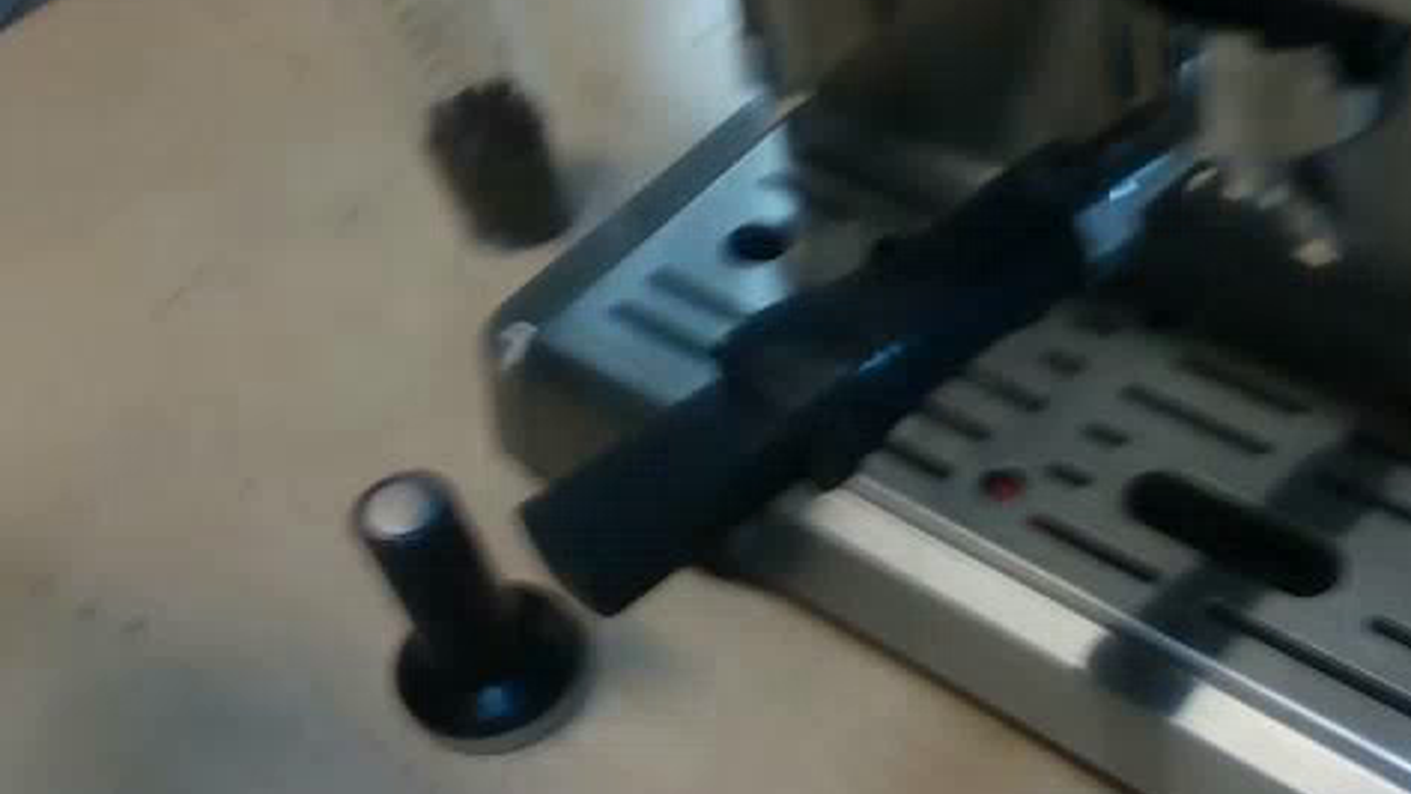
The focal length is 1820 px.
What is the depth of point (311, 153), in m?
0.641
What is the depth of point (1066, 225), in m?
0.334
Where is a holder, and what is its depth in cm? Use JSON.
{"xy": [1269, 114], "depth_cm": 34.2}
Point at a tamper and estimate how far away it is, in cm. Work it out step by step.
Location: (454, 622)
Endpoints: (352, 520), (550, 723)
Apparent span = √((550 − 352)² + (723 − 520)²) = 284 px
Real span ≈ 7.2 cm
Depth = focal length × real span ÷ apparent span = 1820 × 7.2 ÷ 284 = 46.1 cm
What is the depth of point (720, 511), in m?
0.311
